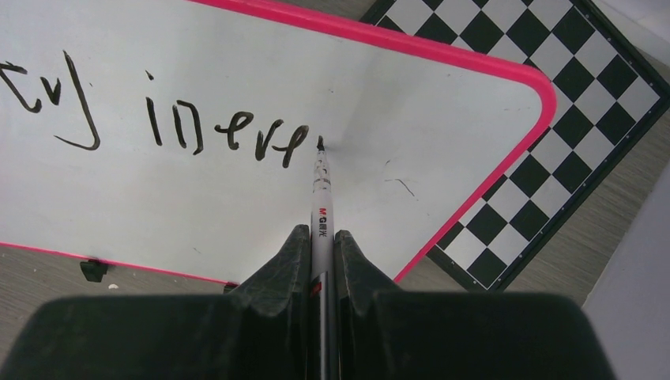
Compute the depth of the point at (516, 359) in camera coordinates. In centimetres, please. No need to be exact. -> It's roughly 3 centimeters from the lens.
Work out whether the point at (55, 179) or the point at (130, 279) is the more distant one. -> The point at (130, 279) is the farther one.
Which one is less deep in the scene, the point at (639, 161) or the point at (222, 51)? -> The point at (222, 51), it seems.
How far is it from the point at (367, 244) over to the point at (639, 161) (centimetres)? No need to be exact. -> Just about 38 centimeters.
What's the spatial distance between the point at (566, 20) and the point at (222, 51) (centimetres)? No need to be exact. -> About 39 centimeters.
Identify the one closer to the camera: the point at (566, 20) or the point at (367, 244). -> The point at (367, 244), by the look of it.
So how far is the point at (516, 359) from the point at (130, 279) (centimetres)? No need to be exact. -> Estimated: 43 centimeters.
